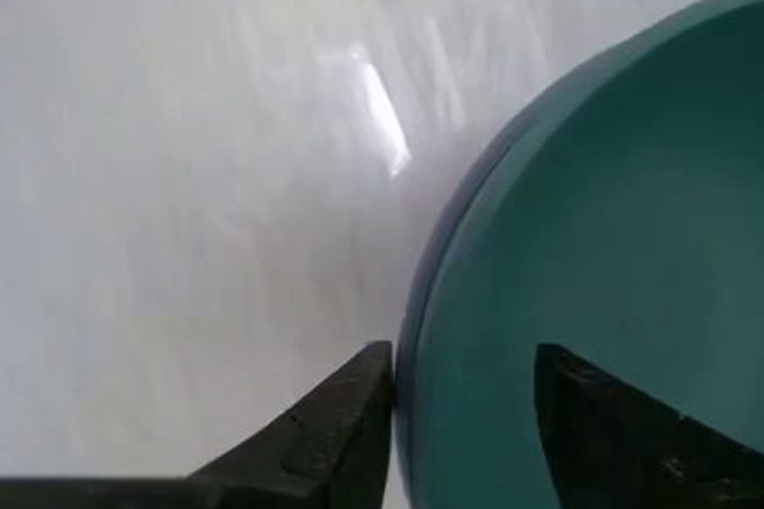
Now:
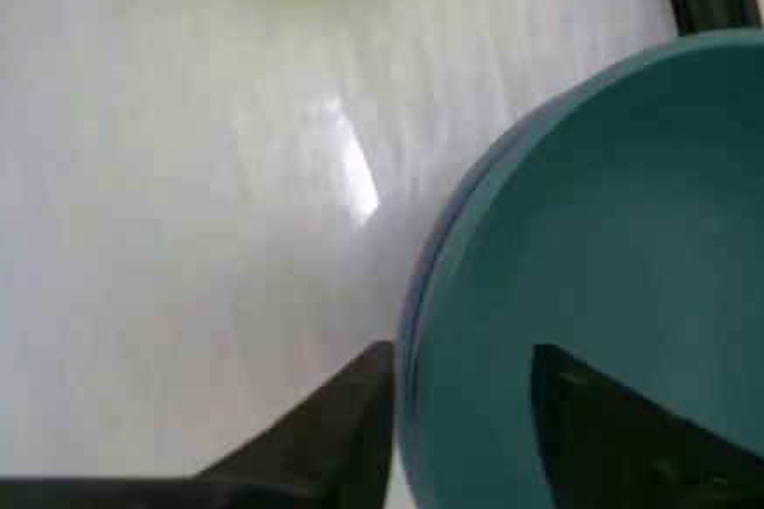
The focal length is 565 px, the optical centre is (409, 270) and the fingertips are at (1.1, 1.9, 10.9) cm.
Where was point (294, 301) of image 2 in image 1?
[318, 262]
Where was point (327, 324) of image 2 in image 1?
[355, 286]
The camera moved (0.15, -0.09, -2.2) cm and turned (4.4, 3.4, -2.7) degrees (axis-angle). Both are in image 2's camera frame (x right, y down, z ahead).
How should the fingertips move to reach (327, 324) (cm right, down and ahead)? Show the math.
In image 1: (355, 286)
Lens distortion: small
With the camera's turn undone = (355, 286) rotated by (-4.4, -3.4, 2.7) degrees = (319, 326)
Parallax in x = 319 - 327 = -8 px, too small to triangulate
Estimated depth ≈ 20.4 cm
Right of the camera = (x - centre x) × depth / focal length = (327 - 409) × 20.4 / 565 = -3.0 cm
Down from the camera = (y - centre y) × depth / focal length = (324 - 270) × 20.4 / 565 = 1.9 cm
Offset = (right, down, depth) - fingertips = (-3.0, 1.9, 20.4) - (1.1, 1.9, 10.9) = (-4.1, 0.0, 9.5) cm
Is that point where the fingertips would close? no
